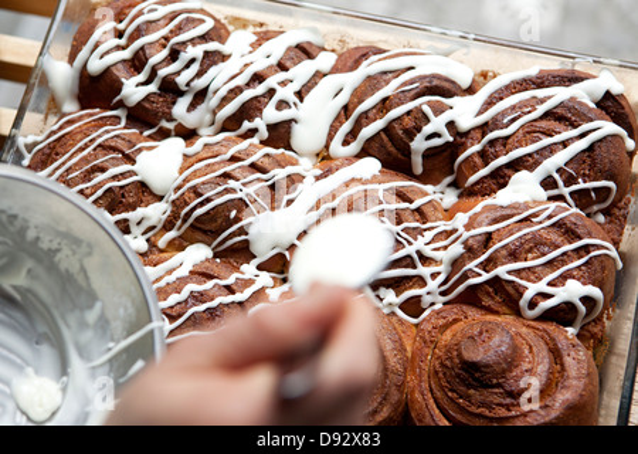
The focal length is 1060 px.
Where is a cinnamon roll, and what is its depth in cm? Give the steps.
Position in the image: (499, 372)
Opposite edges: (411, 361), (597, 385)
Size in pixels = sqrt((597 - 411)**2 + (385 - 361)**2) = 188 px
True size ~ 7.5 cm
Distance = focal length * true size / size in pixels = 1060 * 7.5 / 188 = 42.3 cm
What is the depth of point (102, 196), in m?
0.484
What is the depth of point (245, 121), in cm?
50.4
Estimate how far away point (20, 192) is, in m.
0.397
